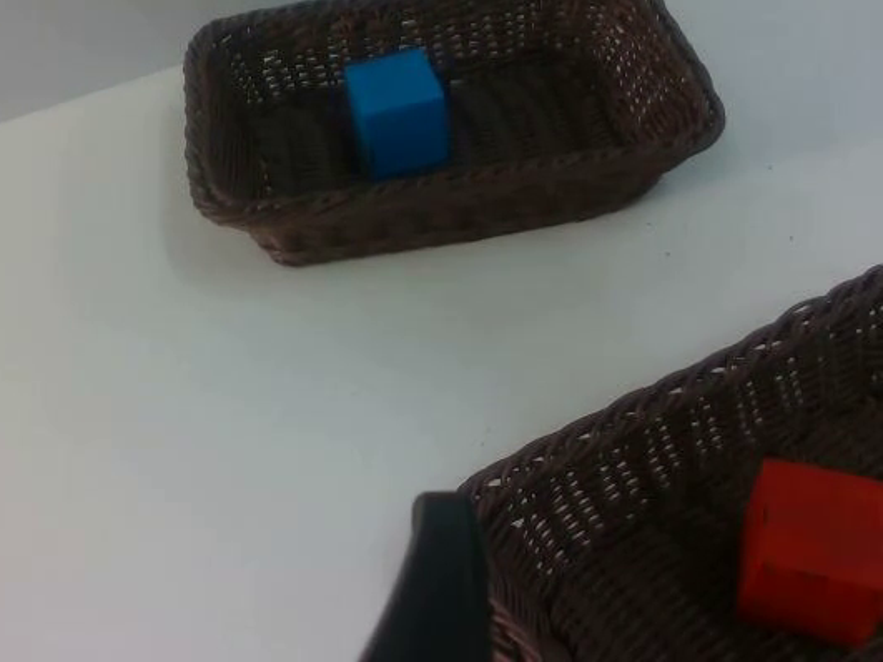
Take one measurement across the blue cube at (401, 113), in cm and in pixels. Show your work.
True size ≈ 5.5 cm
Edges: (354, 124), (446, 104)
Size in the image = √((446 − 354)² + (124 − 104)²) = 94 px
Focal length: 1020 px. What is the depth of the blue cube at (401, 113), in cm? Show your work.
Depth = focal length × true size / size in the image = 1020 × 5.5 / 94 = 59.7 cm
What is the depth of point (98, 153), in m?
0.691
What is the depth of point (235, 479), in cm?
50.9
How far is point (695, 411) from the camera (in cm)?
45.1
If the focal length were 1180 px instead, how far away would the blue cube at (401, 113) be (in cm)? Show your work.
Depth = focal length × true size / size in the image = 1180 × 5.5 / 94 = 69.0 cm
